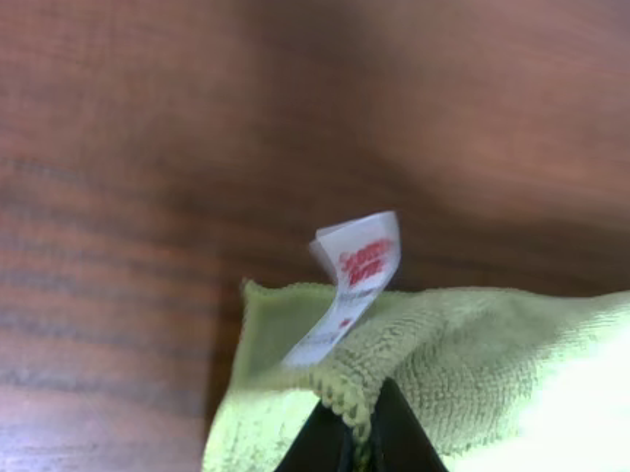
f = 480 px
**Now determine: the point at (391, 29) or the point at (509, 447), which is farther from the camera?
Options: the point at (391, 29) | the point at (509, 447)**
the point at (391, 29)

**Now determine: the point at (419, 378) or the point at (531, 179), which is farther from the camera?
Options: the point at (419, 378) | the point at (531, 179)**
the point at (531, 179)

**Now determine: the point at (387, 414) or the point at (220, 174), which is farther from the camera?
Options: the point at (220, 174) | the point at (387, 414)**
the point at (220, 174)

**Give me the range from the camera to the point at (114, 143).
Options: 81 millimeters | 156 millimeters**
156 millimeters

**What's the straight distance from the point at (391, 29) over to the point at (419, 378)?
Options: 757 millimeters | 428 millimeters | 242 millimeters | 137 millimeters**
137 millimeters

